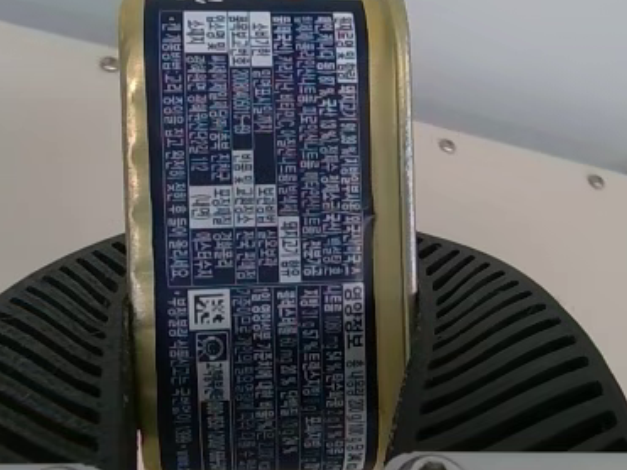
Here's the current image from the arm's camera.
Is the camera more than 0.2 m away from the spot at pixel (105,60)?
Yes
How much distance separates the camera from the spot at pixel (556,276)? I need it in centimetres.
About 47.9 cm
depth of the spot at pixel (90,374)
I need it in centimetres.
About 8.9 cm
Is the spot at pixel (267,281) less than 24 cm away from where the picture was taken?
Yes
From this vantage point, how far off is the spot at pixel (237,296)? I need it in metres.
About 0.103 m
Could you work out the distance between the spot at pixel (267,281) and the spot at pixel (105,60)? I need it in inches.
About 16.1 in
